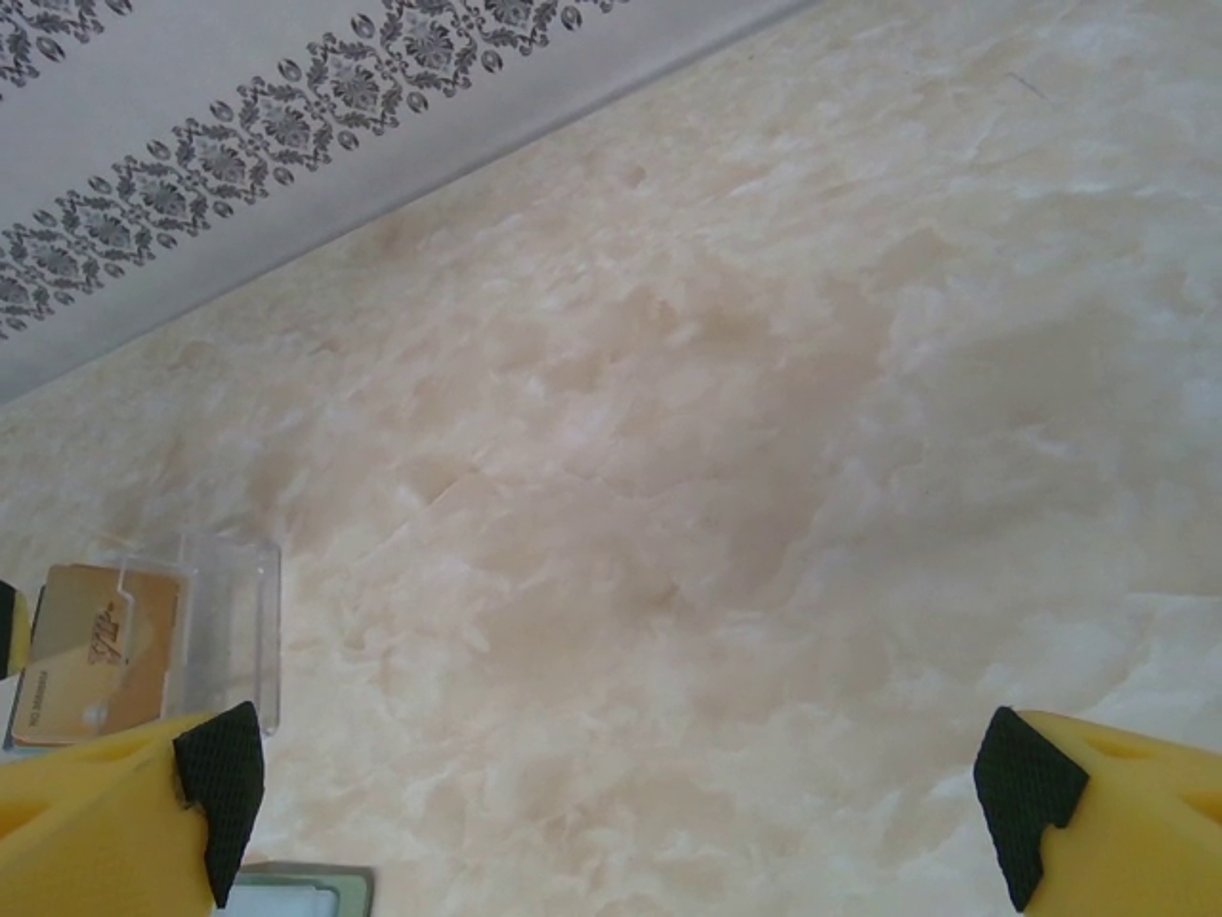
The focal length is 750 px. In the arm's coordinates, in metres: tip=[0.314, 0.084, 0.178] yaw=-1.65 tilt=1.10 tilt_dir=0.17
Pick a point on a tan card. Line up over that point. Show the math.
Tan card: at (104, 625)
Spot straight below the gripper: (865, 873)
Gap right in the picture ≈ -0.318 m
Gap up in the picture ≈ 0.113 m
Picture right, in the arm's axes = (cos(yaw), sin(yaw)) = (cos(-1.65), sin(-1.65)) = (-0.079, -0.997)
Picture up, in the arm's axes = (-sin(yaw), cos(yaw)) = (0.997, -0.079)
Move = gap right * picture right + gap up * picture up = -0.318 * (-0.079, -0.997) + 0.113 * (0.997, -0.079) = (0.138, 0.308) m
Goal = tip + move = (0.314, 0.084) + (0.138, 0.308) = (0.452, 0.392) m
Length of the move = sqrt(0.138^2 + 0.308^2) = 0.338 m
Lined up before moving (within 0.02 m)? 0.338 >= 0.02, so no
